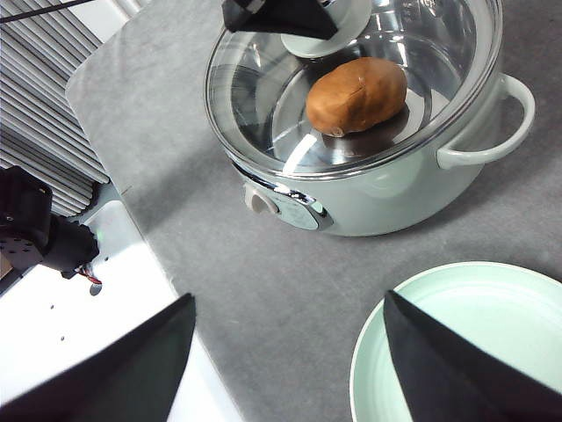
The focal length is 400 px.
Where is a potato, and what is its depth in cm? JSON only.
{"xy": [356, 96], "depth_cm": 34.3}
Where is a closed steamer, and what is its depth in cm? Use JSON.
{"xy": [369, 176], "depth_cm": 27.9}
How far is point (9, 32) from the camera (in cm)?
118.4
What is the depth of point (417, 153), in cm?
26.9
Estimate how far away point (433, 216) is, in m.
0.381
